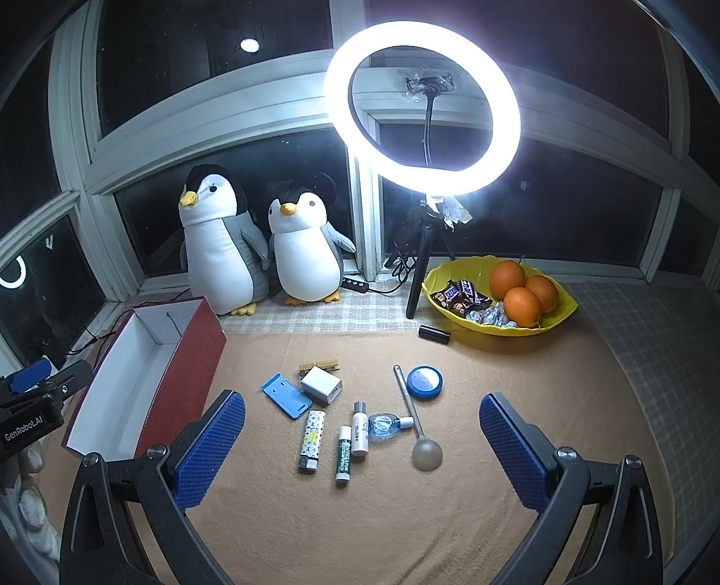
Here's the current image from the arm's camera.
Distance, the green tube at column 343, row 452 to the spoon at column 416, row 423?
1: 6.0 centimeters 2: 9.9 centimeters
2
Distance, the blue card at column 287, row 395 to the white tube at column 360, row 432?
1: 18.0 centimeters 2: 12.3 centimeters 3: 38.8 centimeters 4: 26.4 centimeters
2
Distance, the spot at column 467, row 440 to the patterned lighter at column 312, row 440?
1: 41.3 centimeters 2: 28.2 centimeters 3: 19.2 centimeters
3
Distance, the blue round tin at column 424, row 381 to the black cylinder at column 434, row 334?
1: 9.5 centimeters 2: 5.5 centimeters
1
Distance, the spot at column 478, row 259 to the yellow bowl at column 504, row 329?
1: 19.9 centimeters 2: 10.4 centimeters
1
